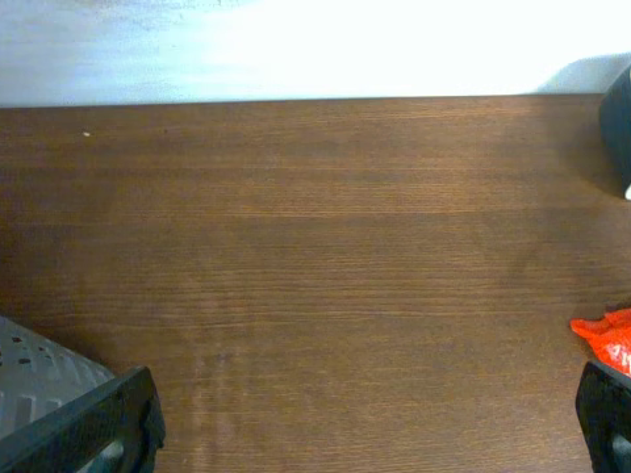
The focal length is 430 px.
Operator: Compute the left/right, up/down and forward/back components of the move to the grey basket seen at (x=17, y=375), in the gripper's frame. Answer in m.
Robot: 0.181 to the left / 0.087 down / 0.093 forward
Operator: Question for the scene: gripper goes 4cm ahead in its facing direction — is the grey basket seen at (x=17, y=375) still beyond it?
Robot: yes
